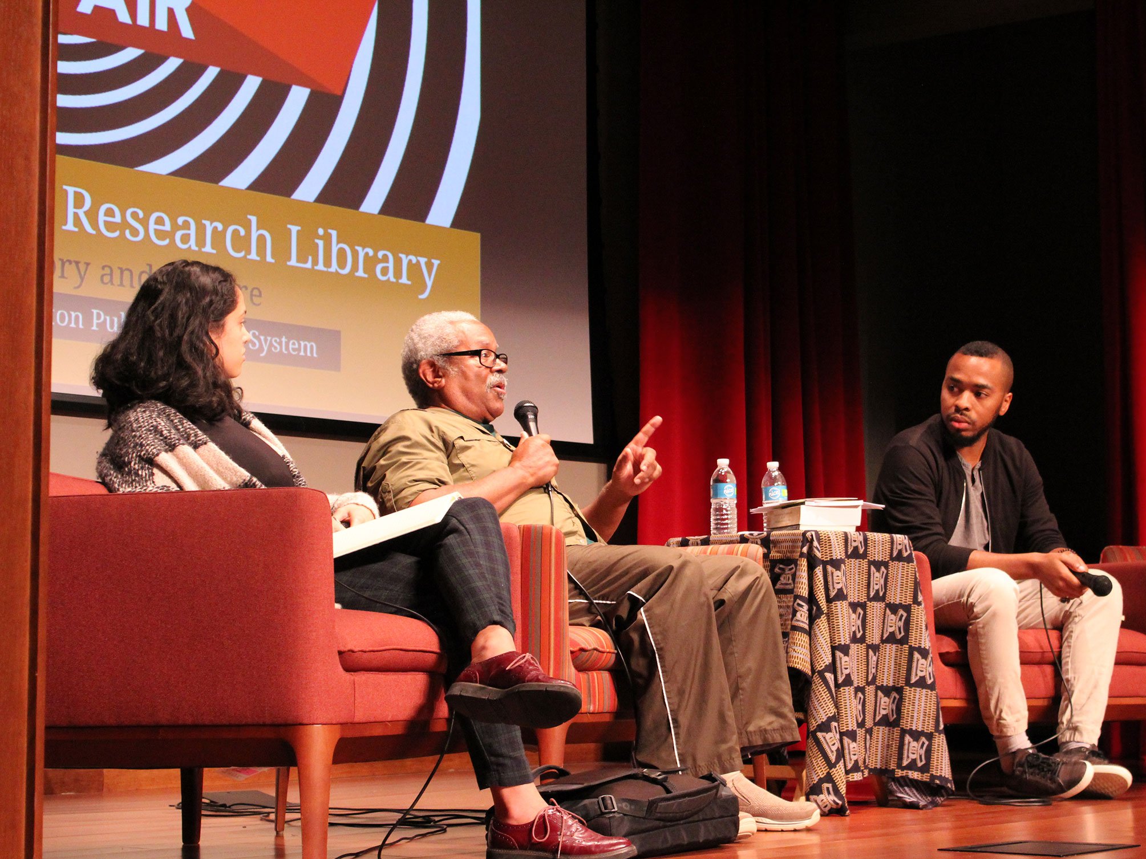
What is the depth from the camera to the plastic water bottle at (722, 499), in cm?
379.3
